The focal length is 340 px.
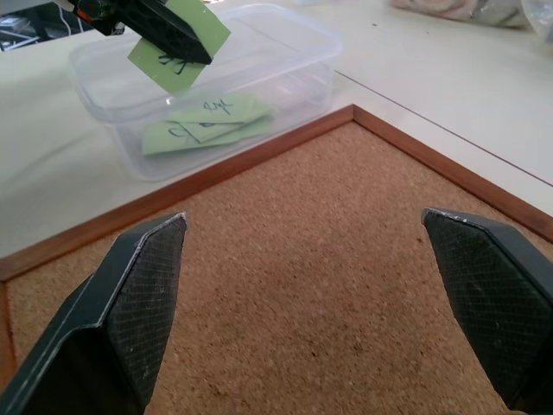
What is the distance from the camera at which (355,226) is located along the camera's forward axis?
0.205m

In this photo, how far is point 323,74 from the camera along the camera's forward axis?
0.348 metres

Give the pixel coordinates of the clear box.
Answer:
(294, 73)

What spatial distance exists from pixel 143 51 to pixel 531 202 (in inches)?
10.86

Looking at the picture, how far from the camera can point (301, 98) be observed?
318 mm

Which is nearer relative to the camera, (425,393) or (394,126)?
(425,393)

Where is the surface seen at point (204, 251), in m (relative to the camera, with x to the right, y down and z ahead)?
(-0.039, 0.025, 0.195)

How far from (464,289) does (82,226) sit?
206mm

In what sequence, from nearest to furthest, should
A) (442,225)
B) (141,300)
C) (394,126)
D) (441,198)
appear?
(141,300)
(442,225)
(441,198)
(394,126)

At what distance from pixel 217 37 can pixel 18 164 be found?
0.191 metres

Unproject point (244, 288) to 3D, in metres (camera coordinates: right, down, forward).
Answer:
(-0.014, 0.042, 0.177)

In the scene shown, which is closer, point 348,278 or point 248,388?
point 248,388

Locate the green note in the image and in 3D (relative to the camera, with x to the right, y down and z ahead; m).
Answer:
[211, 23], at (-0.045, -0.133, 0.246)

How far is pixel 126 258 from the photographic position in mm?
67

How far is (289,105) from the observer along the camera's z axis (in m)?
0.311

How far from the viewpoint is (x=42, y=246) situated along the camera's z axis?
7.81 inches

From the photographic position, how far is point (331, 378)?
0.145 m

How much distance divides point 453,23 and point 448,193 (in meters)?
0.336

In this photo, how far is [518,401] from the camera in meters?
0.065
